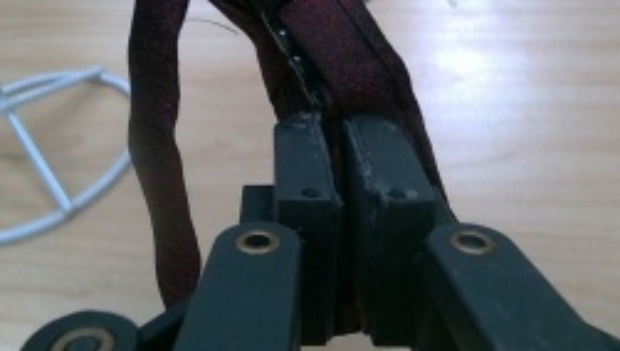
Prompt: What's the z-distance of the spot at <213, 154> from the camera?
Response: 28.4 cm

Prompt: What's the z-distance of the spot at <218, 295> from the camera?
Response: 6.3 cm

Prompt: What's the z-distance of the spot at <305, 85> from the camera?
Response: 11.2 cm

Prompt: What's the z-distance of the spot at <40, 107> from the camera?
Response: 32.7 cm

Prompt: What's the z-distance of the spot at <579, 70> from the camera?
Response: 30.6 cm

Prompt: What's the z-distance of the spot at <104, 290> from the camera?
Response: 23.1 cm

